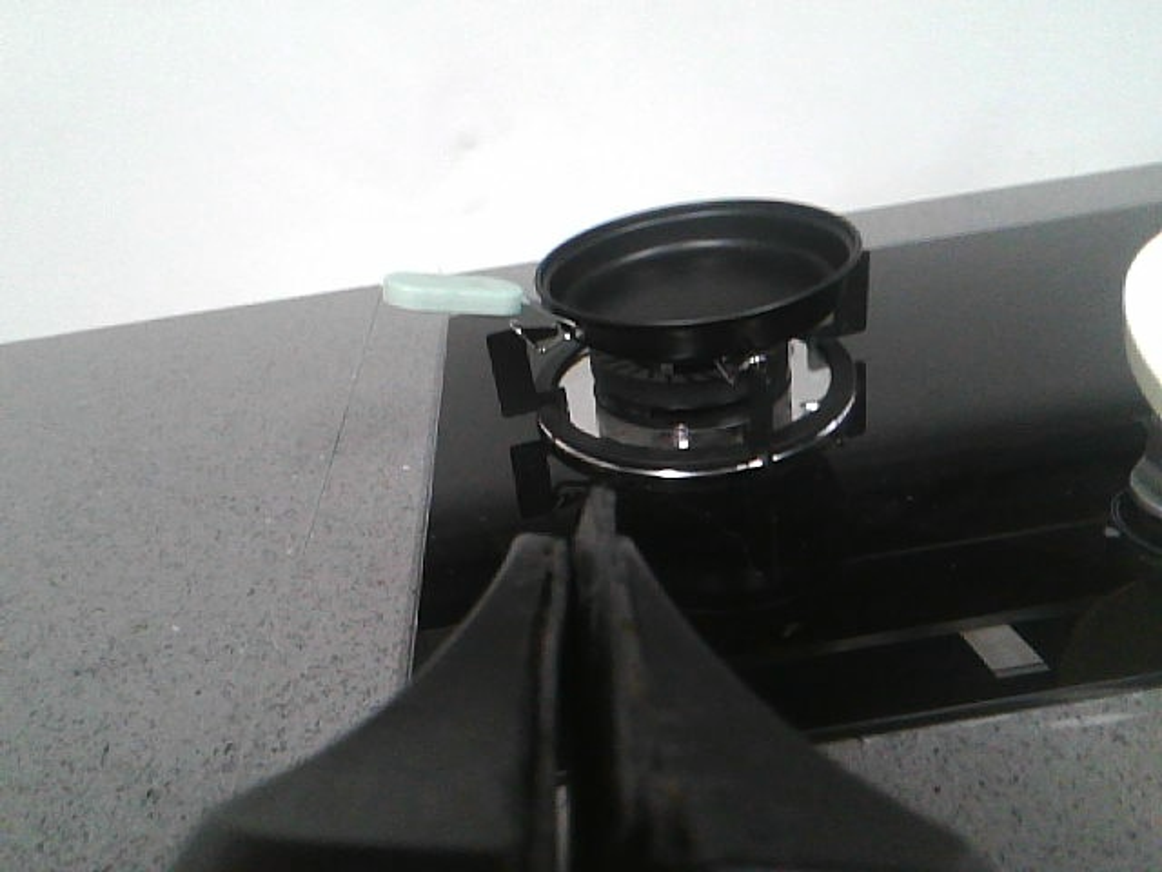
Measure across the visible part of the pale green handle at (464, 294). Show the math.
True span ≈ 6.3 cm
Opposite edges: (383, 290), (523, 297)
Span in pixels = sqrt((523 - 383)^2 + (297 - 290)^2) = 140 px
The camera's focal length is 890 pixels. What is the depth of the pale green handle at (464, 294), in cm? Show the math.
Depth = focal length * true span / span in pixels = 890 * 6.3 / 140 = 40.0 cm
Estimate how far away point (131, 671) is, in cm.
37.5
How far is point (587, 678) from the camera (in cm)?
9.4
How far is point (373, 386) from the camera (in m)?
0.58
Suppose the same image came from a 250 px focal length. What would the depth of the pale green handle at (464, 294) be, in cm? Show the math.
Depth = focal length * true span / span in pixels = 250 * 6.3 / 140 = 11.2 cm
